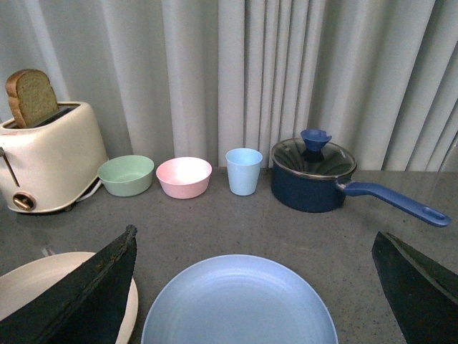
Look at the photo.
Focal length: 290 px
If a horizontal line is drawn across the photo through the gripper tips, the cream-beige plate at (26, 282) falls below it.
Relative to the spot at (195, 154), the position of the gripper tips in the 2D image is lower.
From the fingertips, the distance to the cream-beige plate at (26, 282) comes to 43.2 cm.
